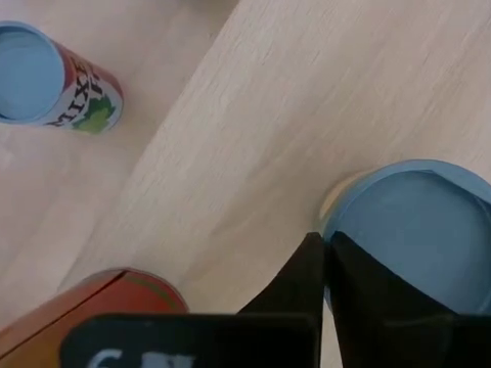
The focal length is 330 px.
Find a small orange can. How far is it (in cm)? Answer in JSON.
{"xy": [120, 290], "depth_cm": 14.2}
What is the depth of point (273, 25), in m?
0.158
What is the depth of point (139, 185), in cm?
15.9
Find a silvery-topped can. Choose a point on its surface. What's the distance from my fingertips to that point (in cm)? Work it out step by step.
Where the fingertips would meet: at (323, 245), depth: about 11.0 cm
Silvery-topped can: at (34, 85), depth: about 21.5 cm
Ahead = object depth - fingertip depth = 21.5 - 11.0 = 10.5 cm
Right of the fingertips: about -18.0 cm
Down from the fingertips: about -8.6 cm
Total distance = sqrt(ahead^2 + right^2 + down^2) = sqrt(10.5^2 + (-18.0)^2 + (-8.6)^2) = 22.5 cm
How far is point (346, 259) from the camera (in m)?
0.084
